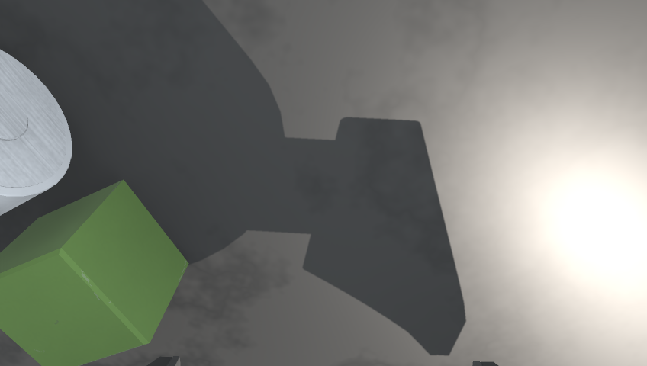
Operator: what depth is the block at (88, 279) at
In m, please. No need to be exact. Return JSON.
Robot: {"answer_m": 0.09}
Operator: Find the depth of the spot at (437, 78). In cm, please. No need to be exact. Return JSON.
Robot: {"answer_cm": 9}
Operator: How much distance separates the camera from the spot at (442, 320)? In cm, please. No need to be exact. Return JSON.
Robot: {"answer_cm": 12}
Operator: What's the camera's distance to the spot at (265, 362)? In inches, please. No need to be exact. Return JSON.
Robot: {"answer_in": 5}
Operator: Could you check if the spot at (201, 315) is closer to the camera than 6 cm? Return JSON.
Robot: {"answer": false}
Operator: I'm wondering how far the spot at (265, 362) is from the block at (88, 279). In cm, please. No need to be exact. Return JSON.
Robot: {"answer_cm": 7}
